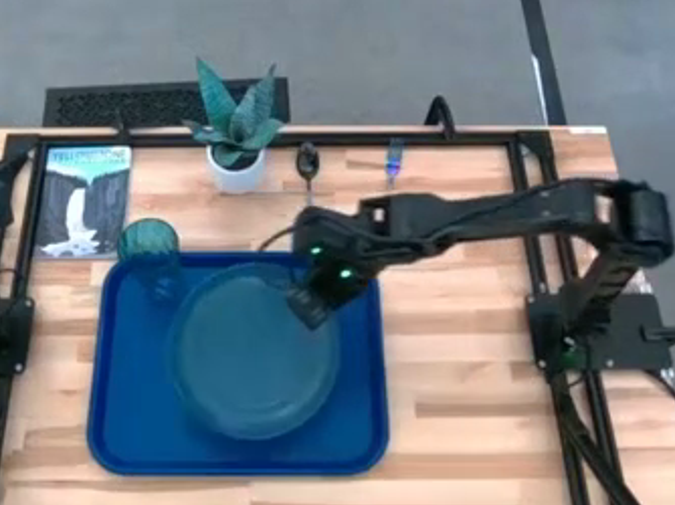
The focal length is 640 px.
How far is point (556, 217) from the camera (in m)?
0.668
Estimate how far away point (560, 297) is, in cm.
93.4
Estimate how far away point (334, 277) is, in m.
0.858
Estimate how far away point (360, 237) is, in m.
0.768
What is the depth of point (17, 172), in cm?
76.6
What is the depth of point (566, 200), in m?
0.670
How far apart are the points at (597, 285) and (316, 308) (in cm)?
35.4
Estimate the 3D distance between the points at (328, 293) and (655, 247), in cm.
38.5
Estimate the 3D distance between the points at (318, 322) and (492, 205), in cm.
26.4
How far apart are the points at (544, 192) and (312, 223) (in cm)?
25.9
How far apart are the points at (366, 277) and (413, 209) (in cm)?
13.2
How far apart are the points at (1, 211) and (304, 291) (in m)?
0.381
